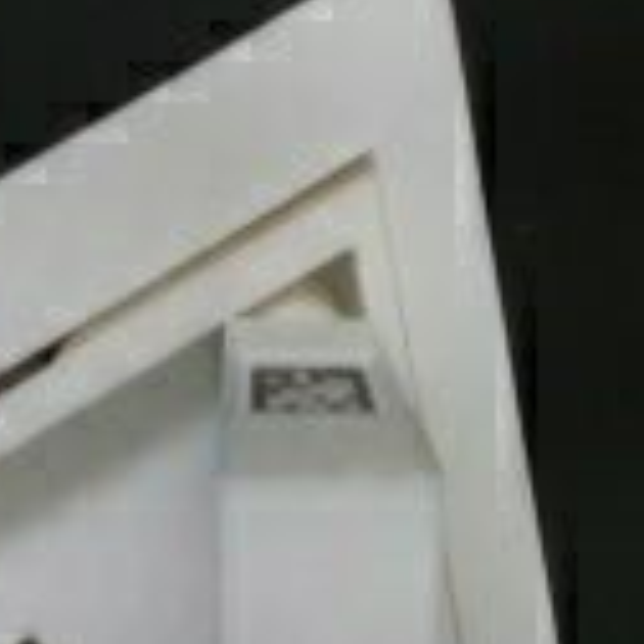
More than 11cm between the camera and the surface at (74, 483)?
yes
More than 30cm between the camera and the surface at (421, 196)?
no
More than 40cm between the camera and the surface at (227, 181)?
no
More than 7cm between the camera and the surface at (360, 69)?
yes
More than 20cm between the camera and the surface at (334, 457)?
no
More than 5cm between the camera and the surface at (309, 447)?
yes
